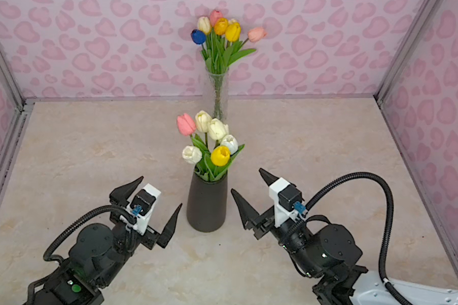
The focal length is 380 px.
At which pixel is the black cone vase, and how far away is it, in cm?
(206, 207), 92.5 cm
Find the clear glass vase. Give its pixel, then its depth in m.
(217, 78), 1.038 m
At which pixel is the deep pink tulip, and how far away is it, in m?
(186, 124), 0.761 m
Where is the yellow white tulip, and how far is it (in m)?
(204, 24), 0.964 m
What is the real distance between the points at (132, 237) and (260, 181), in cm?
47.7
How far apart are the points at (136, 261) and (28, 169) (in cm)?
41.1
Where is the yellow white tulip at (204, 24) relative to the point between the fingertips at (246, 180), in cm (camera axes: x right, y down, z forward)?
-7.0, -36.9, 21.7
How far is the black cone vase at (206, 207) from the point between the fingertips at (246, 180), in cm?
21.0
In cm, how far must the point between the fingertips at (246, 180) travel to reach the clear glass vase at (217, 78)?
37.9
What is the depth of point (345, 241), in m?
0.60
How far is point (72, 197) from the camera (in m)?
1.01
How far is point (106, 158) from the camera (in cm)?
108.2
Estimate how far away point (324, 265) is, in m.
0.62
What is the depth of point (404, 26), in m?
1.07
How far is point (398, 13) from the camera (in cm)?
103.7
